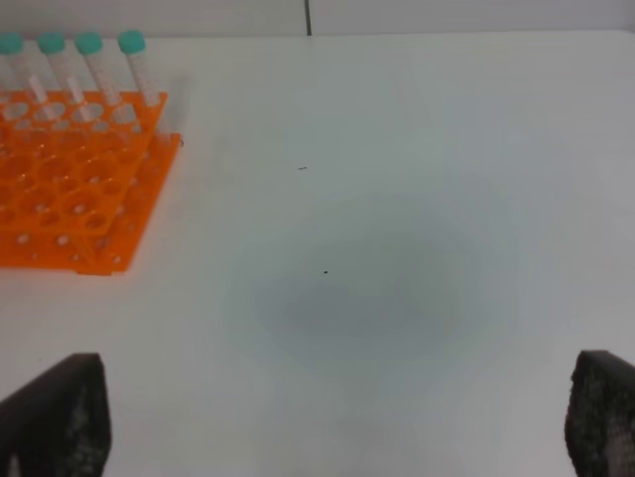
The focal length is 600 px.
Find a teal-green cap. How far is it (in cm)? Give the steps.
Location: (131, 40)
Endpoints: (119, 45), (144, 38)
Size in the image = √((144 − 119)² + (45 − 38)²) = 26 px
Physical size ≈ 2.0 cm
Distance from the camera = focal length × physical size ÷ size in the image = 600 × 2.0 ÷ 26 = 46.2 cm
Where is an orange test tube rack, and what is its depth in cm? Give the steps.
Location: (82, 183)
Endpoints: (90, 91), (90, 273)
Size in the image = 273 − 91 = 182 px
Physical size ≈ 15.2 cm
Distance from the camera = focal length × physical size ÷ size in the image = 600 × 15.2 ÷ 182 = 50.1 cm
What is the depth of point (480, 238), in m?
0.493
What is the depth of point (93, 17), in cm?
73.4
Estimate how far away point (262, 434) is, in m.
0.389
